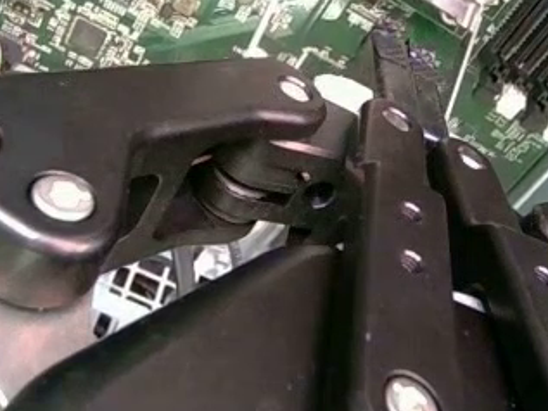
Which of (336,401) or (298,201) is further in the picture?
(298,201)

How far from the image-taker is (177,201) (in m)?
0.11

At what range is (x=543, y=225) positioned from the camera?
116mm

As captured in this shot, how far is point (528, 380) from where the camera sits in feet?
0.26

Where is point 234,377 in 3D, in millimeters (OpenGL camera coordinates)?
(-4, -16, -67)

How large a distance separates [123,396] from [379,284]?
3.0 cm

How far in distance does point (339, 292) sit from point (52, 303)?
0.03 meters

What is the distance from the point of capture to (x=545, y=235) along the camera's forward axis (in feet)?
0.38

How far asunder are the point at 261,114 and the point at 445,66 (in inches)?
5.60

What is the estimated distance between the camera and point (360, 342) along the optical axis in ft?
0.23

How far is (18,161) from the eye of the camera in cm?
7.4

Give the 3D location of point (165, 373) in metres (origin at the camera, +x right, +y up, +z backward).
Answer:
(-0.010, -0.015, -0.064)

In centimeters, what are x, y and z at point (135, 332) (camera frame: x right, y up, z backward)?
(-1.3, -1.2, -6.8)

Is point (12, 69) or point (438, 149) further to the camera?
point (12, 69)

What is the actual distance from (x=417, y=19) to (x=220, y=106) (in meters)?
0.14

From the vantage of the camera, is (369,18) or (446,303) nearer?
(446,303)

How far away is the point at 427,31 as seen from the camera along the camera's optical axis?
0.727 feet

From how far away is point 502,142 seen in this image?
24.6cm

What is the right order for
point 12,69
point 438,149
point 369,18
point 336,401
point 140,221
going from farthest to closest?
point 12,69
point 369,18
point 438,149
point 140,221
point 336,401

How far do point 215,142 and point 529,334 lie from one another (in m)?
0.05

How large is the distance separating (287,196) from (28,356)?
0.177ft

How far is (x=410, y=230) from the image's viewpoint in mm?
90

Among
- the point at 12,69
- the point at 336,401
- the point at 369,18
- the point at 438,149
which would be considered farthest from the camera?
the point at 12,69
